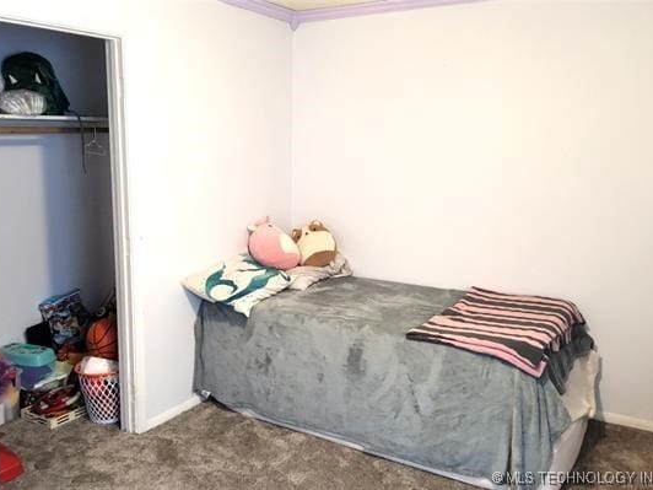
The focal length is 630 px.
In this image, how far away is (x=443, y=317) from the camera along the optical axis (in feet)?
9.90

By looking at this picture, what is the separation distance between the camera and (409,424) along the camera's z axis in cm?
280

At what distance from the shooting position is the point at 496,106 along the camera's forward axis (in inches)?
133

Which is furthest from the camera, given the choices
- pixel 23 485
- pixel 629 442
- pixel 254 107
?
pixel 254 107

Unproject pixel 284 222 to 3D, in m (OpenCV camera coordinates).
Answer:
(-0.27, -0.14, 4.08)

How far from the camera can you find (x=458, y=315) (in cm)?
305

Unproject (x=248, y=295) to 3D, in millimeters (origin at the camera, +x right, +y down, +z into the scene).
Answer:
(-399, 257, 3225)

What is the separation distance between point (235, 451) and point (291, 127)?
2.05 m

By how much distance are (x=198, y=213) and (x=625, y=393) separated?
93.8 inches

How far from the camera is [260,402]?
322cm

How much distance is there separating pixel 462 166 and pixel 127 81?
181 centimetres

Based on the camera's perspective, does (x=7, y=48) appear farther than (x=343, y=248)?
No

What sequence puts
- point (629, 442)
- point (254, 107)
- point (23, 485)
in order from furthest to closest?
point (254, 107), point (629, 442), point (23, 485)

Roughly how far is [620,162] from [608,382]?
1.12 meters

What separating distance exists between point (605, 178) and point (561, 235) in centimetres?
35

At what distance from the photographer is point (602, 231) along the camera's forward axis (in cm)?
319

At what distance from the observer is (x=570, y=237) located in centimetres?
327

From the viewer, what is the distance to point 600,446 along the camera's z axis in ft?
10.00

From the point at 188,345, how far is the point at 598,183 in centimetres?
226

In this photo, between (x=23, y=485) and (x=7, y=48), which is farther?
(x=7, y=48)

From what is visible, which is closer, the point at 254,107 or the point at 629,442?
the point at 629,442

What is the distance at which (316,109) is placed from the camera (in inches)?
156

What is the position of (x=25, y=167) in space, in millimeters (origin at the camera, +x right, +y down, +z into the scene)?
(-1611, -413, 3333)
